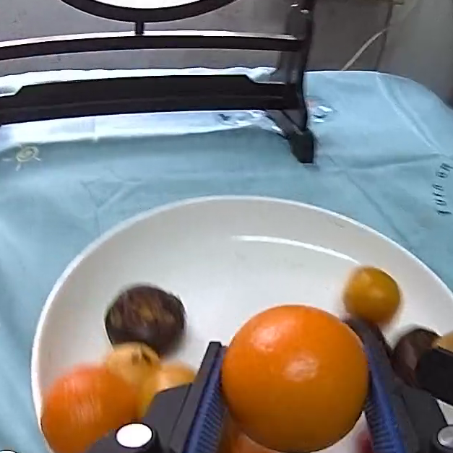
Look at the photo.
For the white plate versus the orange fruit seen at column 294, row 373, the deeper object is the white plate.
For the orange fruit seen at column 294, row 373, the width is 1.4 inches.
